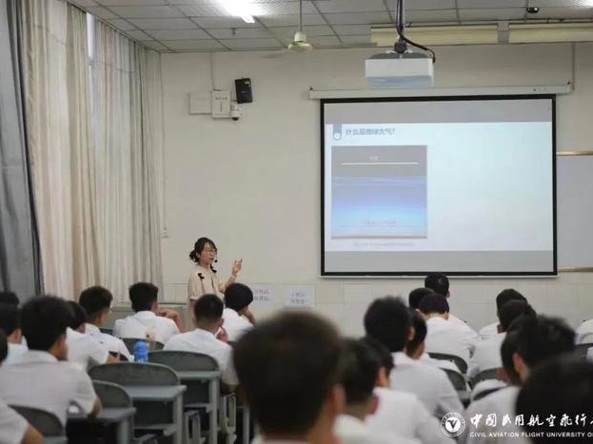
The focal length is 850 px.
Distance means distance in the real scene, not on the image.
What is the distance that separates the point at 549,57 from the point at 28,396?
21.7 feet

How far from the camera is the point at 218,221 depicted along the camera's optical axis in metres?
8.94

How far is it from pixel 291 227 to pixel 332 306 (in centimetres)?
92

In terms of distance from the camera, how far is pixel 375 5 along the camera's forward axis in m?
7.14

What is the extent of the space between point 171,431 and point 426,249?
4761 mm

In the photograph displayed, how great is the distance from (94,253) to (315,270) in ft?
7.82

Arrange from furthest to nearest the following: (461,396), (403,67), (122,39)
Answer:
(122,39)
(403,67)
(461,396)

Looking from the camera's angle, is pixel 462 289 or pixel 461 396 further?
pixel 462 289

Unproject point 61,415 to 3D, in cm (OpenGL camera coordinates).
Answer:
(-92, -75, -332)

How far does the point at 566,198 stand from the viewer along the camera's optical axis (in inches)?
328

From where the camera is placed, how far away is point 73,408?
3.40m

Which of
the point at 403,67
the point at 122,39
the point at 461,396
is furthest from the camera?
the point at 122,39

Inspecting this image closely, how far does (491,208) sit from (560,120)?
43.1 inches

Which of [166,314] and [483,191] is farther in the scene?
[483,191]

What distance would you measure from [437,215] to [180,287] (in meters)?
2.80

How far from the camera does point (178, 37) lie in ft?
27.3

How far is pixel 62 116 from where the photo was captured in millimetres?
6973

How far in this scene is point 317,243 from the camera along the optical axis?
8748 millimetres

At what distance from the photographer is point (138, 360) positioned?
4.72 meters

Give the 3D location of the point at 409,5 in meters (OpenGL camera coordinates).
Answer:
(0.97, 1.86, -7.25)

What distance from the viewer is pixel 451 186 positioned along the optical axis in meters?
8.49

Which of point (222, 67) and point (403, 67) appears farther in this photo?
point (222, 67)

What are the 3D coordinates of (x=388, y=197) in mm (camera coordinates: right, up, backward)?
(930, 249, -8547)
